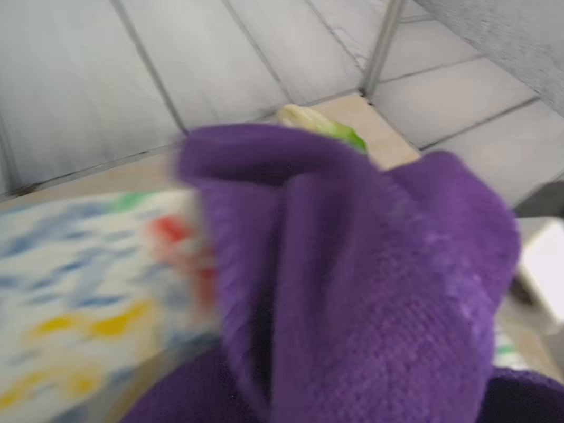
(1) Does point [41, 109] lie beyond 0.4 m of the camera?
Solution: Yes.
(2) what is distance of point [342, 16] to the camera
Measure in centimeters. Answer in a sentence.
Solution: In this image, the depth of point [342, 16] is roughly 66.9 cm.
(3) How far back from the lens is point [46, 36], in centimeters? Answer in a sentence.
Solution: Along the camera's viewing axis, point [46, 36] is 46.2 cm out.
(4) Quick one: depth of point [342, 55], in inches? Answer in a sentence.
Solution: Along the camera's viewing axis, point [342, 55] is 28.9 in out.
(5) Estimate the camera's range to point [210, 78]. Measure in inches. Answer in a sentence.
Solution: The camera is separated from point [210, 78] by 24.2 in.
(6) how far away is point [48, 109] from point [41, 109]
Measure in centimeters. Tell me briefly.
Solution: Straight-line distance, point [41, 109] to point [48, 109]: 0.8 cm.
